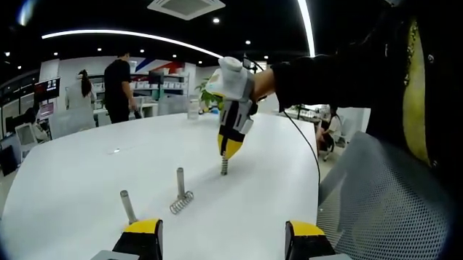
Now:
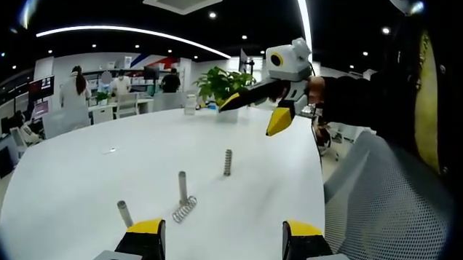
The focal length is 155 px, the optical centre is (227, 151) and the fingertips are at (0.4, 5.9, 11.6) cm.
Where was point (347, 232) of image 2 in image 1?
[339, 229]
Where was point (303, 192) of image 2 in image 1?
[298, 190]
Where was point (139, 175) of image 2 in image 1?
[141, 172]
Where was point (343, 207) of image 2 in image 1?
[336, 205]
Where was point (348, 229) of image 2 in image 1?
[340, 226]
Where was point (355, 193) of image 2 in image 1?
[348, 190]
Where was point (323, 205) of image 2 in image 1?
[317, 202]
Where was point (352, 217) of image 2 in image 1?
[345, 214]
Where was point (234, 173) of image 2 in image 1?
[231, 172]
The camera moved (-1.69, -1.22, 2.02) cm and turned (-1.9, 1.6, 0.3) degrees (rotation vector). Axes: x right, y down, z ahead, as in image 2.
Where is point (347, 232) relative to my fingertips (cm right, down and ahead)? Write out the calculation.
In image 1: (339, 229)
Lens distortion: too large to triangulate
Depth by eye ≈ 16.5 cm
Right of the camera ≈ 19.3 cm
Down from the camera ≈ 13.0 cm
Offset = (right, down, depth) - fingertips = (19.3, 13.0, 16.5) - (0.4, 5.9, 11.6) = (18.9, 7.1, 4.9) cm
Would the fingertips close on that exact spot? no
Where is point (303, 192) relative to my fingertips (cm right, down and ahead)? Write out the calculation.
In image 1: (298, 190)
Lens distortion: too large to triangulate
Depth by eye ≈ 28.7 cm
Right of the camera ≈ 16.0 cm
Down from the camera ≈ 8.6 cm
Offset = (right, down, depth) - fingertips = (16.0, 8.6, 28.7) - (0.4, 5.9, 11.6) = (15.6, 2.7, 17.1) cm
Would the fingertips close on that exact spot? no
